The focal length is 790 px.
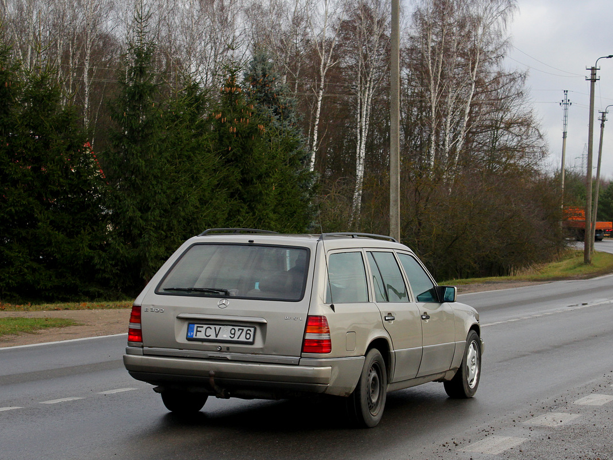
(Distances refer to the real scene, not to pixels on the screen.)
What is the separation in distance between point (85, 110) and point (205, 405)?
36.0m

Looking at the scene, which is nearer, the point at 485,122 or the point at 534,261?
the point at 534,261

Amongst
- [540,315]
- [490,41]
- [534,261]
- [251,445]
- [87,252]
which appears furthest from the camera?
[490,41]

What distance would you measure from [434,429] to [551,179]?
47.8 m

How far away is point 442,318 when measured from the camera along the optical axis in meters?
7.84

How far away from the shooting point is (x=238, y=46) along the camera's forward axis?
4451cm

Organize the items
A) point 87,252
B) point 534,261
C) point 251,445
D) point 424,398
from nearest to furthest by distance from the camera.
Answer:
point 251,445 < point 424,398 < point 87,252 < point 534,261

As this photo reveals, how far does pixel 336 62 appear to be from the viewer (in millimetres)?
42718

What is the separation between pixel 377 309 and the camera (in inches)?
266

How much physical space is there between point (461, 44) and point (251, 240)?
43.8 m

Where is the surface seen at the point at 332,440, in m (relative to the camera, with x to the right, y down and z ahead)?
(0.21, 1.67, 6.23)

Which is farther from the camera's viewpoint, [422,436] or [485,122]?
[485,122]

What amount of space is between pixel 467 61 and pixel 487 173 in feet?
32.7

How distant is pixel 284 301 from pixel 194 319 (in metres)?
0.75

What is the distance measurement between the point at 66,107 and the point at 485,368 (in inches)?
645

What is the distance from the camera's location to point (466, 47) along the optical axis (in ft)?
158

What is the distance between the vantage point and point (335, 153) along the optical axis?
55.6m

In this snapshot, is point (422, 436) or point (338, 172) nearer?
point (422, 436)

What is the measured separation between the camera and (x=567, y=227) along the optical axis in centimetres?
5391

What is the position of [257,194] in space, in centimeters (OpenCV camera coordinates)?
(-171, -124, 2749)

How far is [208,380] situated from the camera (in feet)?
20.1

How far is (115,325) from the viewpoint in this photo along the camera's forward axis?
1540cm

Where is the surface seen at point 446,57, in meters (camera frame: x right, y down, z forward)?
(8.58, -10.57, 48.27)
